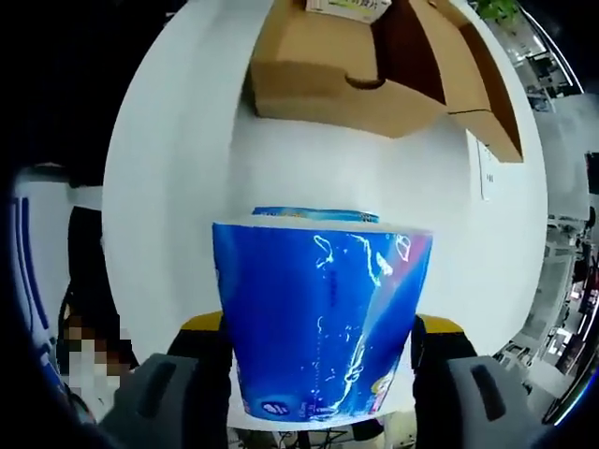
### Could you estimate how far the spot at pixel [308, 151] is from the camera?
18.6 centimeters

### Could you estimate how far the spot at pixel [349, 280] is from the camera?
6.3 centimeters

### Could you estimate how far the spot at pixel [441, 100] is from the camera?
11.2 centimeters

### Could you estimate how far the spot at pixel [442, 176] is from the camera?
21.2 centimeters

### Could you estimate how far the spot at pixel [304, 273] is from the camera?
6.3 centimeters

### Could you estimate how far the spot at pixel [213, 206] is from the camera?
17.8 centimeters

